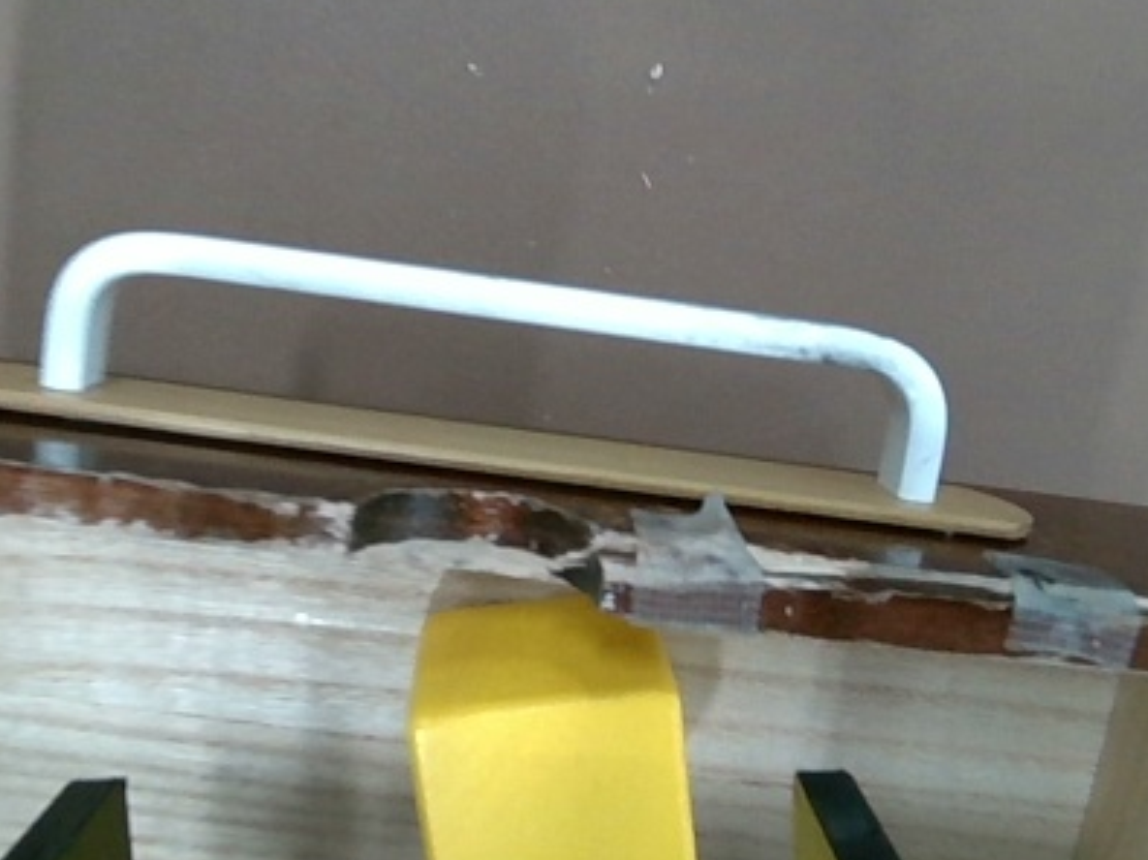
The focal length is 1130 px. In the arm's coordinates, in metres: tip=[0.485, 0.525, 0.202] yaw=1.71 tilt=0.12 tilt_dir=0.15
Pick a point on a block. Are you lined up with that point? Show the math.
Block: at (550, 783)
Going straight down, the gripper lands at: (476, 658)
Gap right in the image ~ 0.012 m
Gap up in the image ~ -0.019 m
Image right, in the arm's axes = (cos(yaw), sin(yaw)) = (cos(1.71), sin(1.71)) = (-0.139, 0.990)
Image up, in the arm's axes = (-sin(yaw), cos(yaw)) = (-0.990, -0.139)
Move = gap right * image right + gap up * image up = 0.012 * (-0.139, 0.990) + (-0.019) * (-0.990, -0.139) = (0.017, 0.015) m
Target = tip + move = (0.485, 0.525) + (0.017, 0.015) = (0.502, 0.540) m
Length of the move = sqrt(0.017**2 + 0.015**2) = 0.023 m
Lined up (within 0.02 m)? 0.023 >= 0.02, so no
